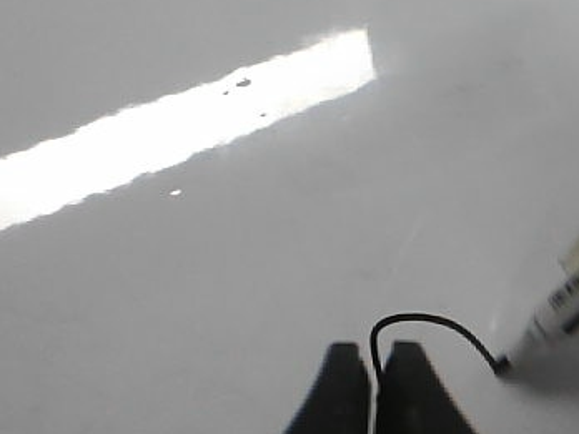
The distance between the lens and the point at 59,315 is 27.3 centimeters.
The distance from the camera to the point at 137,125 is 30.5 centimeters.
The camera sees the point at 5,379 at a depth of 26.3 centimeters.
The estimated distance from the point at 5,379 to the point at 528,70 is 24.0 centimeters.
From the camera's viewpoint, the farther of the point at 528,70 and the point at 240,285 is the point at 528,70.
